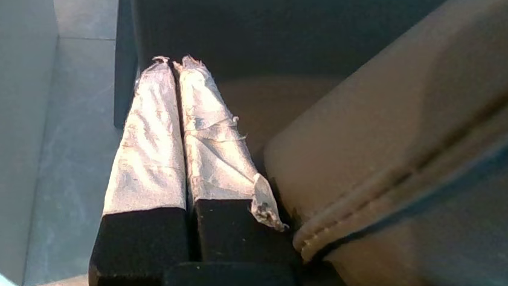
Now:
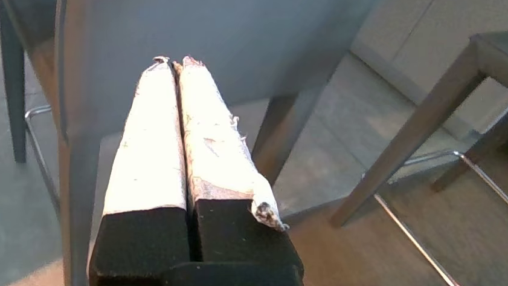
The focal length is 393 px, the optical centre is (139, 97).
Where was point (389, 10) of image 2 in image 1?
out of view
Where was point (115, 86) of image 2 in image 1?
out of view
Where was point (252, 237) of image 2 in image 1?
on the gripper
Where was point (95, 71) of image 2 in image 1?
out of view
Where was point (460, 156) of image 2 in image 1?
out of view
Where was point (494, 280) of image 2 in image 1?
out of view
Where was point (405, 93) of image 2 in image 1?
out of view
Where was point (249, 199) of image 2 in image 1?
on the gripper
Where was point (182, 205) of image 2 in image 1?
on the gripper
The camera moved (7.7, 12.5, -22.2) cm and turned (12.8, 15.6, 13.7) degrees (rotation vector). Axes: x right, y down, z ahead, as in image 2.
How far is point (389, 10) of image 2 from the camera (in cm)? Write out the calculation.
Match in image 1: out of view, so can't triangulate
Estimated depth ≈ 138.2 cm
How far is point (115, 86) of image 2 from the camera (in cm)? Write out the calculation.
Match in image 1: out of view, so can't triangulate
Estimated depth ≈ 37.2 cm
